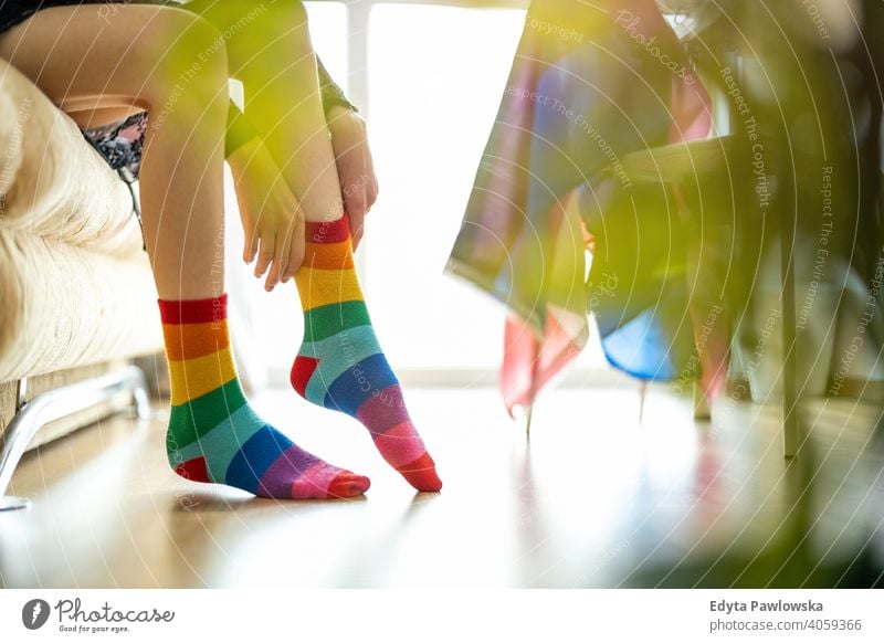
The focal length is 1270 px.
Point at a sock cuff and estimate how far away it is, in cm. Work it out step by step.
Location: (193, 311)
Edges: (159, 313), (227, 308)
Apparent size = sqrt((227 - 159)**2 + (313 - 308)**2) = 68 px
Actual size ~ 7.5 cm
Depth = focal length * actual size / apparent size = 1270 * 7.5 / 68 = 140.1 cm
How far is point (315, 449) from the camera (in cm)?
143.7
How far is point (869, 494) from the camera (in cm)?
140.9
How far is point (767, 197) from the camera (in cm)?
144.2
